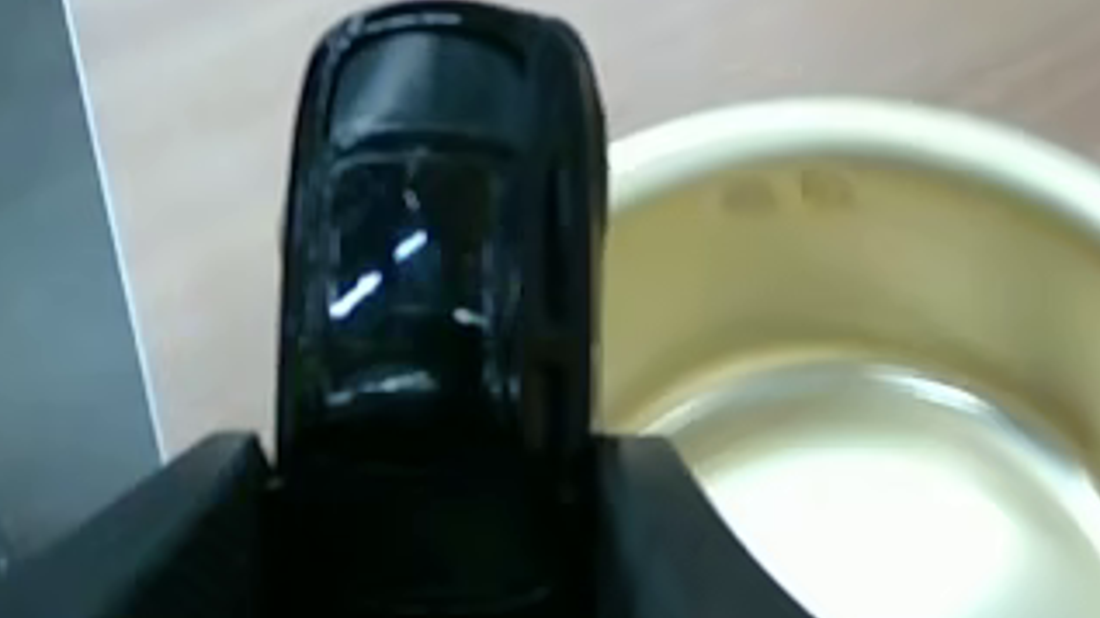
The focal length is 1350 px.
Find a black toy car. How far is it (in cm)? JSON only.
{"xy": [445, 376], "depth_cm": 10.7}
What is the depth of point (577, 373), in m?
0.114
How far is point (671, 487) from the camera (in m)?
0.104
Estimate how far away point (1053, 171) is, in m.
0.233
